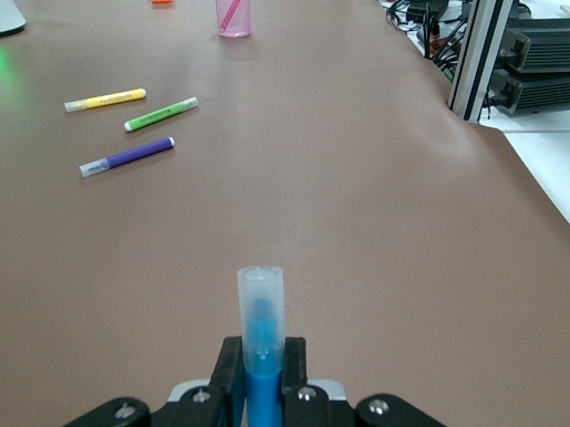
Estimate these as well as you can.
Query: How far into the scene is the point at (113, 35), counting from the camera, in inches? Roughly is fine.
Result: 40 inches
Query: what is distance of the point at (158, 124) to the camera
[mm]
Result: 677 millimetres
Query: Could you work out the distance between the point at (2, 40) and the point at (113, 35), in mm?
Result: 251 millimetres
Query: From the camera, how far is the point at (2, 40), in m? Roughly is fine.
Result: 1.00 metres
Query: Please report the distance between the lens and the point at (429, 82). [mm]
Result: 804 millimetres
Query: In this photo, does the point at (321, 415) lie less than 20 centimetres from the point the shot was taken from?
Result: yep
